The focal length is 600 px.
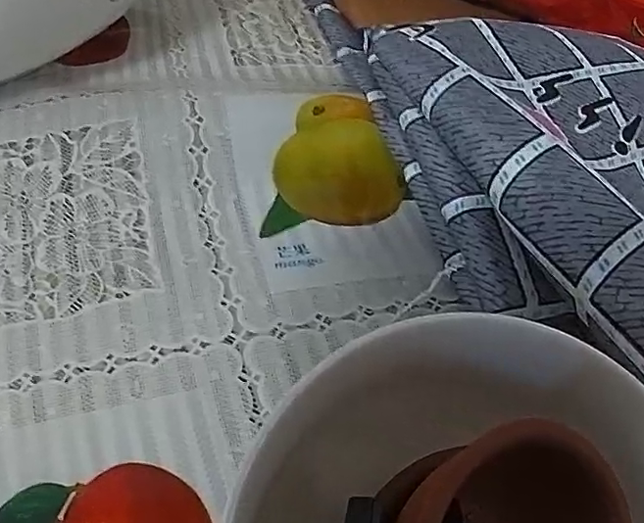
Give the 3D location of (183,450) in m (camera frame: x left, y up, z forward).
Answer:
(0.041, -0.053, 0.165)

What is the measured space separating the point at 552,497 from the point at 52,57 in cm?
23.9

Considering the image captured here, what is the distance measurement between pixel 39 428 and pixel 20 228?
0.08 m

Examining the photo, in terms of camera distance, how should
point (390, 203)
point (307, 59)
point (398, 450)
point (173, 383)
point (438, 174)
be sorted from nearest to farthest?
1. point (398, 450)
2. point (173, 383)
3. point (438, 174)
4. point (390, 203)
5. point (307, 59)

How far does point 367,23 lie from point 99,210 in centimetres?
16.3

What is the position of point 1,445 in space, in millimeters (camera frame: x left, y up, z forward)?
(96, -49, 155)

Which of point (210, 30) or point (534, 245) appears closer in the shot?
point (534, 245)

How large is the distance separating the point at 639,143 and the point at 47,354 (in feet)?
0.81

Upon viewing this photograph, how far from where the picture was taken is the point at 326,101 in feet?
0.82

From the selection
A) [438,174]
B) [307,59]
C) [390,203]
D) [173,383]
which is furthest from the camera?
[307,59]

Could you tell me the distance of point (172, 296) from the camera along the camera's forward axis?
19.3 centimetres

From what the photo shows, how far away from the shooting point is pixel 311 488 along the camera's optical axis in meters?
0.12

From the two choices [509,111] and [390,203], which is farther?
[390,203]

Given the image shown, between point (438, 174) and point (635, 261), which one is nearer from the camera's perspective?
point (635, 261)

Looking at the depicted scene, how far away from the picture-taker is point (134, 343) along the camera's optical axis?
0.595 ft

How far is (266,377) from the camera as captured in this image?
0.599 ft

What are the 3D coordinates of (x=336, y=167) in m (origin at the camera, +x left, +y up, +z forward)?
(-0.005, 0.037, 0.237)

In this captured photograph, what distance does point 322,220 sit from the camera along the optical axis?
223 millimetres

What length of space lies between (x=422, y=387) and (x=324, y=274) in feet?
0.27

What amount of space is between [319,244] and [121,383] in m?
0.09

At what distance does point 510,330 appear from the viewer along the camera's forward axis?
0.14 metres

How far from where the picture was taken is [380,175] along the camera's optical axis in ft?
0.79

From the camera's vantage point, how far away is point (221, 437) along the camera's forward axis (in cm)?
16.9
